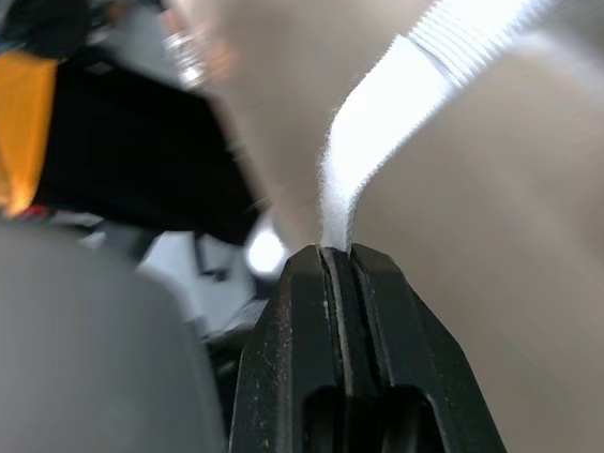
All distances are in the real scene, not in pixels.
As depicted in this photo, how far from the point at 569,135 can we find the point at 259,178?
13.3cm

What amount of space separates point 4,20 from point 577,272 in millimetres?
292

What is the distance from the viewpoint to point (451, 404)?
5.6 cm

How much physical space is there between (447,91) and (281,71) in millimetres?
150

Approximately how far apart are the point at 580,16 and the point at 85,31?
259mm

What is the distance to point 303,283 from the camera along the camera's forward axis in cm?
7.1

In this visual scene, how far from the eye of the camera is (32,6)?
9.08 inches

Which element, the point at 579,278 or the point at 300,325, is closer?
the point at 300,325

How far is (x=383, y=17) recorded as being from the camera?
15.9 centimetres

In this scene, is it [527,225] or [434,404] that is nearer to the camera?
[434,404]

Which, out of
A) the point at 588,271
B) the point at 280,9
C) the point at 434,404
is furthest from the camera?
the point at 280,9

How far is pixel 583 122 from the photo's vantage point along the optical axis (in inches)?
4.06

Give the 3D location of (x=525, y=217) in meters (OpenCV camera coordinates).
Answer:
(0.058, -0.002, 0.110)

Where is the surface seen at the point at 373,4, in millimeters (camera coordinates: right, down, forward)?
(28, -88, 165)

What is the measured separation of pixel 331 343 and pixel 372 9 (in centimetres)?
14.8

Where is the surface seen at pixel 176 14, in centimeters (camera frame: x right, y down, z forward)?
(-9.6, -16.2, 31.5)

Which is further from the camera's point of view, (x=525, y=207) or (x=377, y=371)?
(x=525, y=207)

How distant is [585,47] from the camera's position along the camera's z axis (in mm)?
104

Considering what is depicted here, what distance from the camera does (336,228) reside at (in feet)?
0.29

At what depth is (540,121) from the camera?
11.1cm

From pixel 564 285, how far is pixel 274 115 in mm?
144

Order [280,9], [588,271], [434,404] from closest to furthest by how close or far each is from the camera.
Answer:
[434,404], [588,271], [280,9]

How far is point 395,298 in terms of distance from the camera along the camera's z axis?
6.8 cm
